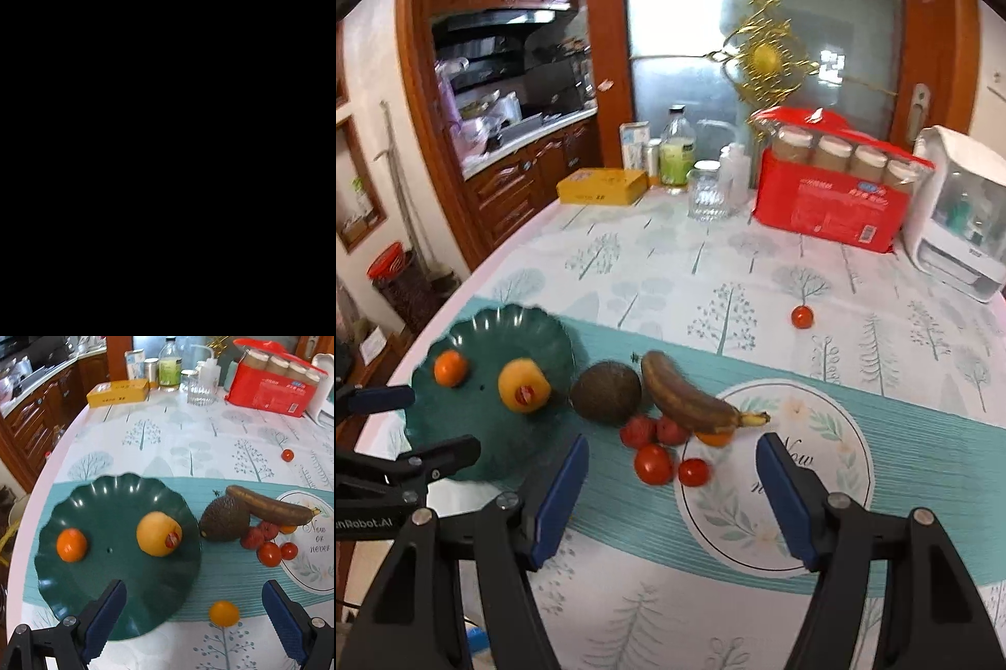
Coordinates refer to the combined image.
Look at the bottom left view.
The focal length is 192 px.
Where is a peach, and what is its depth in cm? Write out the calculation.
Position in the image: (158, 533)
Edges: (139, 522), (176, 547)
Apparent size = sqrt((176 - 139)^2 + (547 - 522)^2) = 45 px
True size ≈ 5.4 cm
Depth = focal length * true size / apparent size = 192 * 5.4 / 45 = 23.0 cm
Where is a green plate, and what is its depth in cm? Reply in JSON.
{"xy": [74, 593], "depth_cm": 20.9}
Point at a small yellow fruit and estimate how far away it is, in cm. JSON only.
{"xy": [223, 613], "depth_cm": 20.5}
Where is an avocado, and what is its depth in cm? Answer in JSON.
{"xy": [223, 518], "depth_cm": 23.1}
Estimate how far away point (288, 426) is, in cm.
46.2
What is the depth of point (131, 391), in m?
0.421
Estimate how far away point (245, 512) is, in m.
0.236
